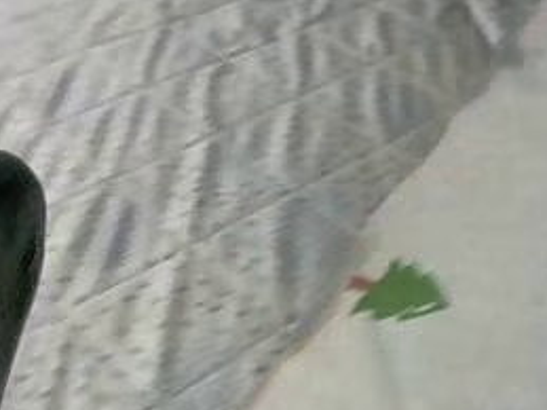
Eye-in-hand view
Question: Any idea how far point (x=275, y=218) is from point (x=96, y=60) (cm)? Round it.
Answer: 28

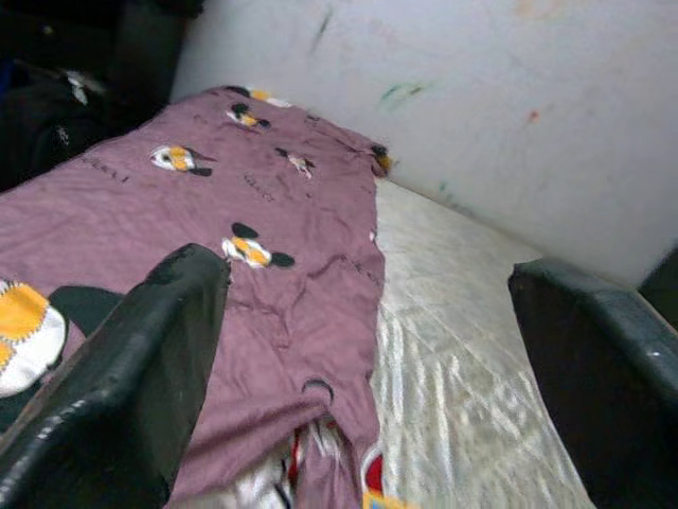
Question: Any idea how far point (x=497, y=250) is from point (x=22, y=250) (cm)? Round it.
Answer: 123

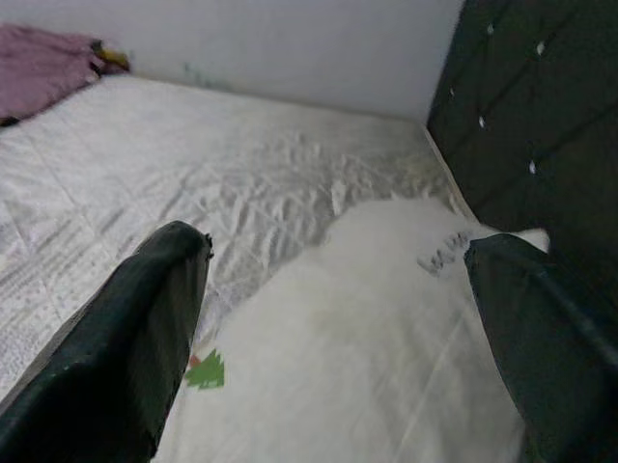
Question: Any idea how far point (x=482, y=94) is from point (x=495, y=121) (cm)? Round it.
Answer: 12

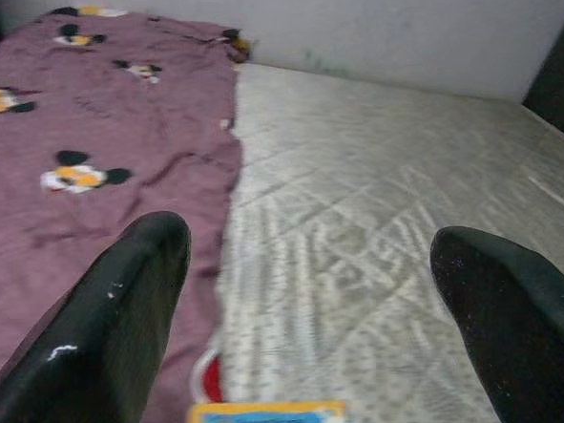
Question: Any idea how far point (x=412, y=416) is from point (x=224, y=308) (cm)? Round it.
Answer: 25

